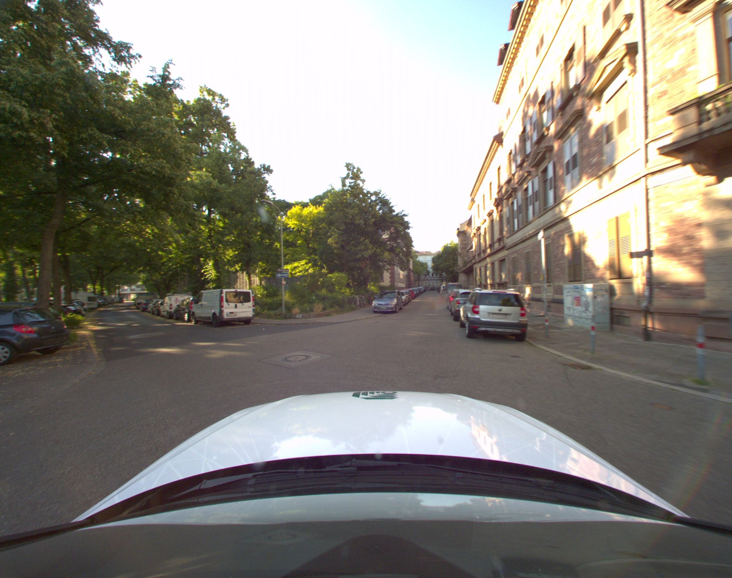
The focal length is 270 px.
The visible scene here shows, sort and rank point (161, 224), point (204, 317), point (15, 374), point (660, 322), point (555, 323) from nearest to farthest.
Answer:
point (15, 374) → point (660, 322) → point (555, 323) → point (204, 317) → point (161, 224)

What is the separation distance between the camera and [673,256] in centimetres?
715

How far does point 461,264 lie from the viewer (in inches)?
2240

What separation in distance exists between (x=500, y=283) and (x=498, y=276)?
215 centimetres

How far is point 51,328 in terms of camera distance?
25.7 ft

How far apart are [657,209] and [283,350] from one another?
35.5ft

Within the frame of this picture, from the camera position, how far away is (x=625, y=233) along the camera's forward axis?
27.9 ft

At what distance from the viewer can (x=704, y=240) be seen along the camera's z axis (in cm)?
656

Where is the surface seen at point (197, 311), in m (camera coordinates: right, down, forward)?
(-9.89, 1.34, 15.61)

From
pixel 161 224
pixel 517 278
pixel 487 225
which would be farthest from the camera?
pixel 487 225

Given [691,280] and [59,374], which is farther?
[691,280]

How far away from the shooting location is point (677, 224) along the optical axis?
23.2 feet

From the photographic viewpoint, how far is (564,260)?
1255 cm

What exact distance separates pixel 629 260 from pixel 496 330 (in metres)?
4.70

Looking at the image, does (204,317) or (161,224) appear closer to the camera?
(204,317)

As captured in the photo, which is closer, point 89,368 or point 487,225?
point 89,368

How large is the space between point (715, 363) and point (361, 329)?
9.50m

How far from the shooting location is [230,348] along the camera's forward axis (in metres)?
8.11

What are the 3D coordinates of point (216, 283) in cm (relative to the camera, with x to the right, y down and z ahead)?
(-1440, -36, 2544)

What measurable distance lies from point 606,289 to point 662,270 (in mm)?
2003

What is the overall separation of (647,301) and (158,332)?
1853 cm

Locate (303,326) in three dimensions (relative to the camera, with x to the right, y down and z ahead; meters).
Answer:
(-3.38, 1.93, 13.75)

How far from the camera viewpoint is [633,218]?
817 cm
